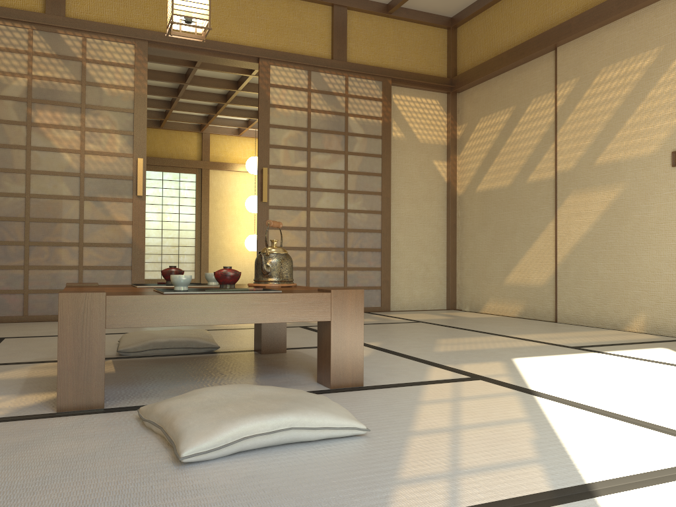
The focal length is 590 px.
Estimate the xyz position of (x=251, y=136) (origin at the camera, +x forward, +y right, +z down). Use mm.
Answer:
(11229, -1652, -2247)

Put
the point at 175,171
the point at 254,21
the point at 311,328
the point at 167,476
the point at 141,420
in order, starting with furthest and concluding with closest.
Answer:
the point at 175,171 > the point at 254,21 > the point at 311,328 > the point at 141,420 > the point at 167,476

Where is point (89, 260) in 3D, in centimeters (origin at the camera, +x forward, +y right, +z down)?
(457, -194, 5)

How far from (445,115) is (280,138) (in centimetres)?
186

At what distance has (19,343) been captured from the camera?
319 centimetres

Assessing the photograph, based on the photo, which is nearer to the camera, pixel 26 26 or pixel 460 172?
pixel 26 26

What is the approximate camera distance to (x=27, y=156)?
14.4ft

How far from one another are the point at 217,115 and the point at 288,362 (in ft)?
25.5

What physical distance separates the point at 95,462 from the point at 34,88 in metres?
4.00

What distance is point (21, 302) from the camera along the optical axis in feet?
14.4

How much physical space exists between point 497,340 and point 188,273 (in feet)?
26.9

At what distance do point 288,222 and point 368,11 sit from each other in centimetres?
223

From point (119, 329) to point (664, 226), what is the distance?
367cm

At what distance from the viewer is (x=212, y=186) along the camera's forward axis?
1099 cm

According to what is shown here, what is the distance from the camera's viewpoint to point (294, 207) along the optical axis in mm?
5250

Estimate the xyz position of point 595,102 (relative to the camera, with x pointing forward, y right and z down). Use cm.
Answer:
(440, 193, -113)

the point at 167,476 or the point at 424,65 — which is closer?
the point at 167,476

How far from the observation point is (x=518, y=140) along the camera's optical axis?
5202 mm

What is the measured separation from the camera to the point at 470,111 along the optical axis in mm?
5858

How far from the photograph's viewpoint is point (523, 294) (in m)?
5.11

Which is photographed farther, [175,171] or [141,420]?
[175,171]

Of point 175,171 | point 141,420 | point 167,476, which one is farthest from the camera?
point 175,171

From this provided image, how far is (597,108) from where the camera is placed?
14.4 feet
